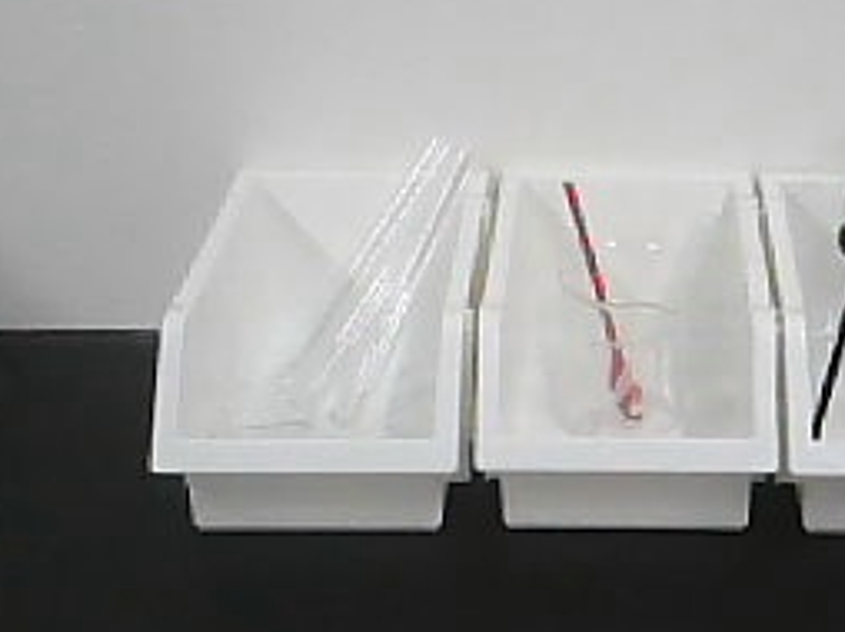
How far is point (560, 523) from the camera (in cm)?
86.0
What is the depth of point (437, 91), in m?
0.99
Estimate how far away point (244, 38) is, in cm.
97.1
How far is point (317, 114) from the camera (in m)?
0.99
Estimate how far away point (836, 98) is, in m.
0.98
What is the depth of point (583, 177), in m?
1.00
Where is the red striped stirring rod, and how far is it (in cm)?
(630, 394), 95.9 cm
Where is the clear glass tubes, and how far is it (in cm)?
(387, 294), 99.6 cm
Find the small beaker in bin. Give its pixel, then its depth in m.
(590, 400), 0.967 m
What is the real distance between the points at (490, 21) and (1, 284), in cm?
36.5
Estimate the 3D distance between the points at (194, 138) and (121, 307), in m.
0.13
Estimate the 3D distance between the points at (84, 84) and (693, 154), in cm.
37.1
